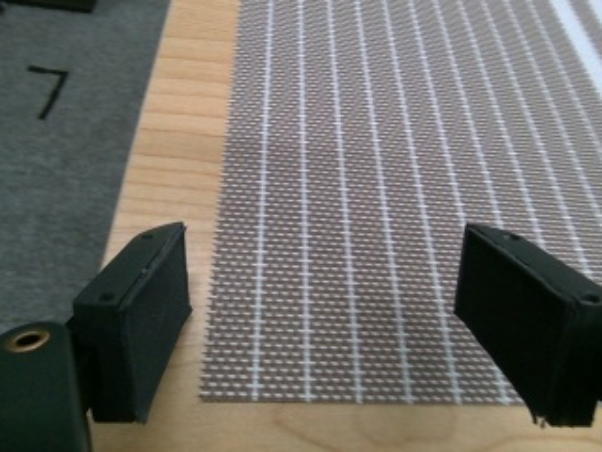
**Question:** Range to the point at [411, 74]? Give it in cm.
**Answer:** Roughly 16.1 cm.

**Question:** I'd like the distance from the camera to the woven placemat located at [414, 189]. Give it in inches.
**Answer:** 5.3 in.

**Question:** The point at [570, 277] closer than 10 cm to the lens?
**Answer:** Yes.

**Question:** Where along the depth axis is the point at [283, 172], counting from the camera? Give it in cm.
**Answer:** Approximately 12.9 cm.

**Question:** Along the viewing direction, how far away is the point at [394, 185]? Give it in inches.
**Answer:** 5.2 in, roughly.

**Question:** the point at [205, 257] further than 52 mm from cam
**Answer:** Yes.

